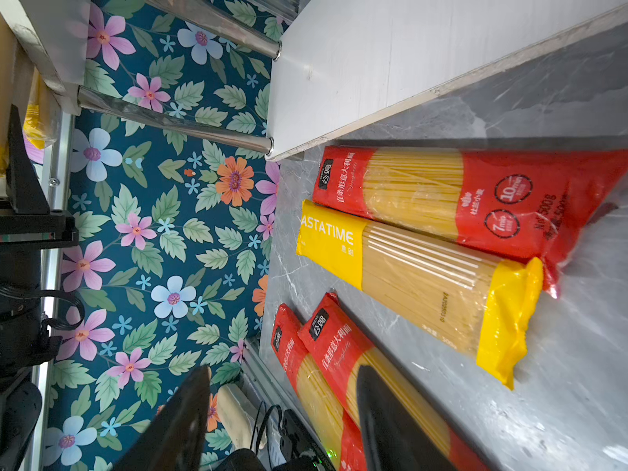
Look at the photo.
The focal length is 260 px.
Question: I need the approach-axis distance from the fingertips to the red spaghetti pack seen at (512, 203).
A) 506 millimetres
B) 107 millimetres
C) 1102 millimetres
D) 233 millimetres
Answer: B)

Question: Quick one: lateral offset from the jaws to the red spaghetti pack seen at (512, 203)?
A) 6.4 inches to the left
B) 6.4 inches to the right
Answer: B)

